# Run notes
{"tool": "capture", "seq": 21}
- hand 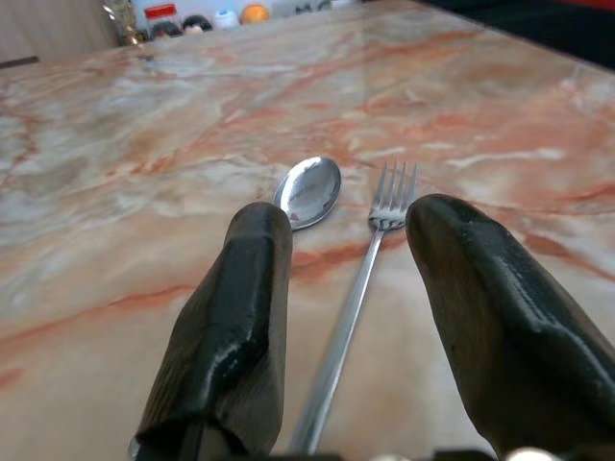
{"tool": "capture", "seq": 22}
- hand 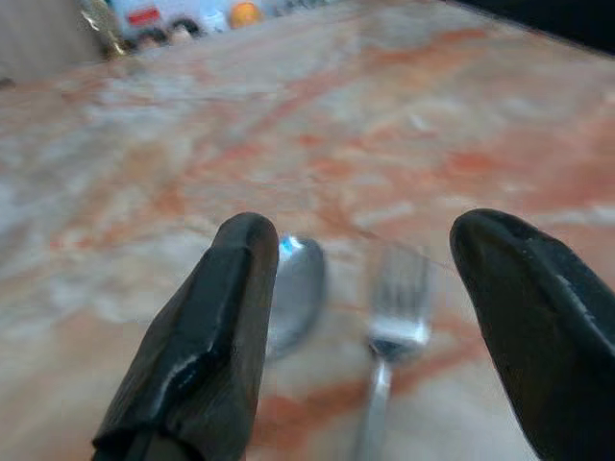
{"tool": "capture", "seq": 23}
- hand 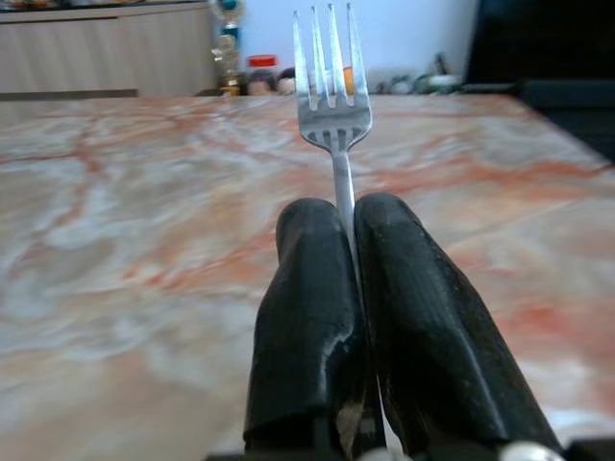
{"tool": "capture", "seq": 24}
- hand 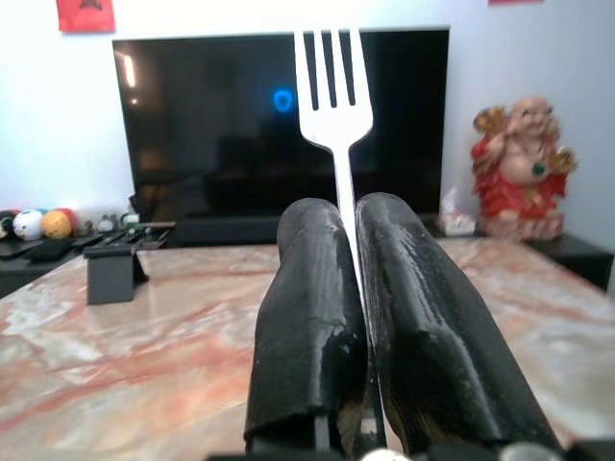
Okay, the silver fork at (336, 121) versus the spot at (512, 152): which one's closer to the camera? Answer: The silver fork at (336, 121)
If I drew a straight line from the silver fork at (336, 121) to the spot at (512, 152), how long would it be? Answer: 132.0 centimetres
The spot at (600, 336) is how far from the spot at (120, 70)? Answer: 140.3 centimetres
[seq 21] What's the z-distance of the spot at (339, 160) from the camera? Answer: 29.3 centimetres
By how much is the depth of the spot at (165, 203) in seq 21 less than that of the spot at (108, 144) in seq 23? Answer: 29.1 centimetres
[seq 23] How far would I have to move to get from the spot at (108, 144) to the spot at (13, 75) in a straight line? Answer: 61.5 centimetres
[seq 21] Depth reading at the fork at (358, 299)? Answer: 18.4 centimetres
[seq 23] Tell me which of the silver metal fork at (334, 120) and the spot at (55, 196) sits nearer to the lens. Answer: The silver metal fork at (334, 120)
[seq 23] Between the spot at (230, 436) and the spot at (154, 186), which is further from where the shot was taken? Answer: The spot at (154, 186)
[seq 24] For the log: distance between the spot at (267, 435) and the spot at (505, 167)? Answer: 138.0 centimetres
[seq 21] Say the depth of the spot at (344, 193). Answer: 25.7 centimetres
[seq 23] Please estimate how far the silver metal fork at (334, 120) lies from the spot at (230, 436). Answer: 15.3 centimetres
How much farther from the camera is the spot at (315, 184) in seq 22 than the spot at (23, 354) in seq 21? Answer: 8.1 centimetres
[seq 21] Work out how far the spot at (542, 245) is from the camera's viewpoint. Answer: 19.4 centimetres
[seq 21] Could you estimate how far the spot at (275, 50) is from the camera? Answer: 59.2 centimetres
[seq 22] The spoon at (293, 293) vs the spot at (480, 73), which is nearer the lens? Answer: The spoon at (293, 293)
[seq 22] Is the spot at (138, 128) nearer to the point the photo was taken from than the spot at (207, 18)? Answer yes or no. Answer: Yes
